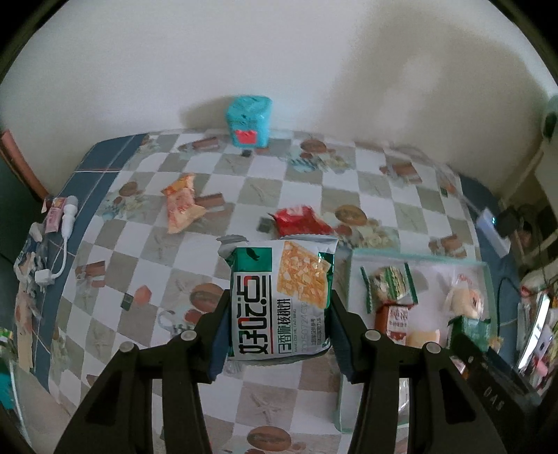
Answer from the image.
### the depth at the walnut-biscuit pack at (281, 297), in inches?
3.9 inches from the camera.

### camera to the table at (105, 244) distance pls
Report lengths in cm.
Depth: 29.7 centimeters.

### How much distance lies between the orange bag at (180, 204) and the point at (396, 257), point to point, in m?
Roughly 0.320 meters in a straight line.

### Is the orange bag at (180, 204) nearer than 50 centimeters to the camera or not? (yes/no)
yes

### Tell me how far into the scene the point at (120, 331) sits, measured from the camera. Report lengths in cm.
Depth: 23.1 centimeters.

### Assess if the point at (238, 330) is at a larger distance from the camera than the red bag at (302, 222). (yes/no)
no

